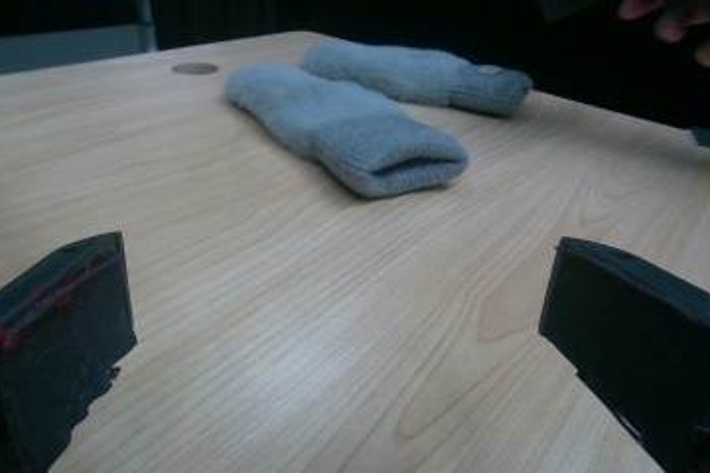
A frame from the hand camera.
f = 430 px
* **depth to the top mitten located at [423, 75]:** 39.3 cm
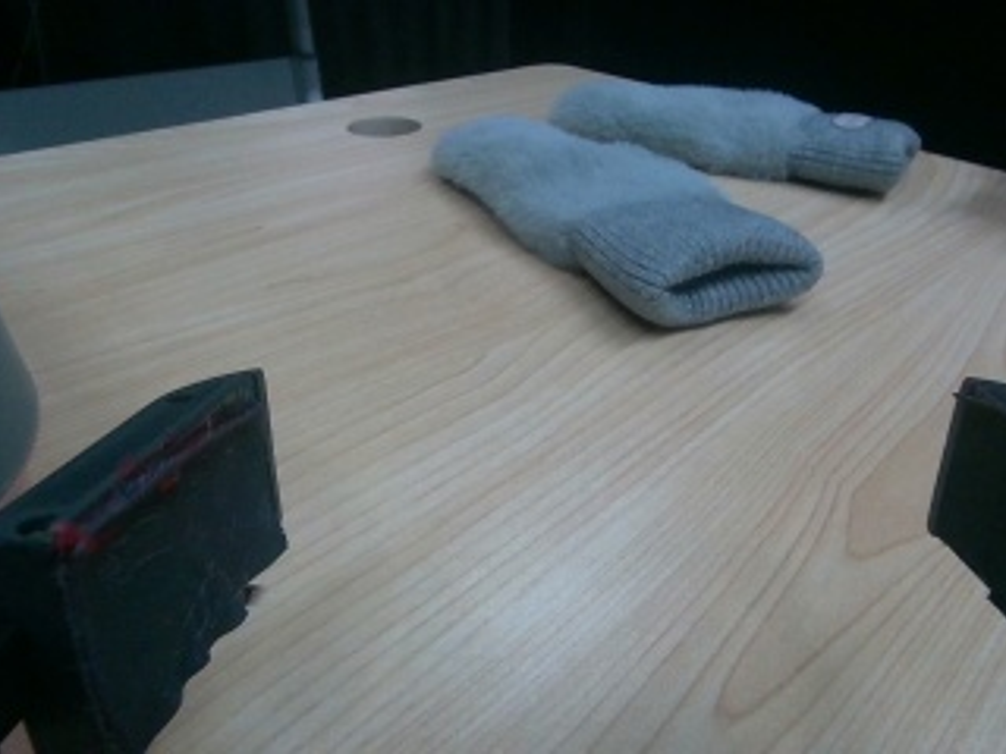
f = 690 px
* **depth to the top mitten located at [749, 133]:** 39.3 cm
